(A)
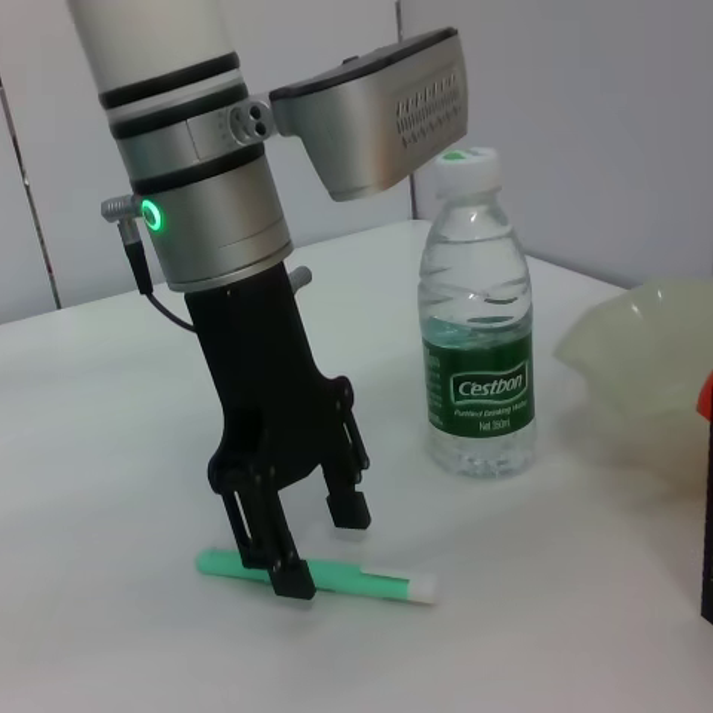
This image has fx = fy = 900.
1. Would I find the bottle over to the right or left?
Right.
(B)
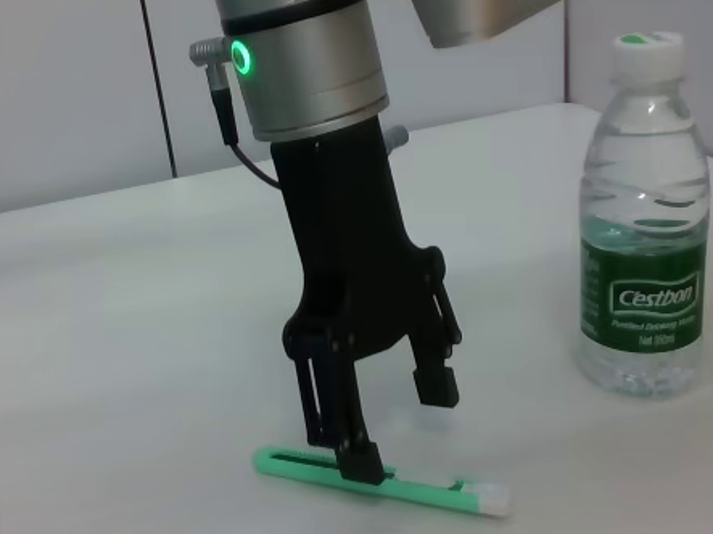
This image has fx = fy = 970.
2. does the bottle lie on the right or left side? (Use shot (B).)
Right.
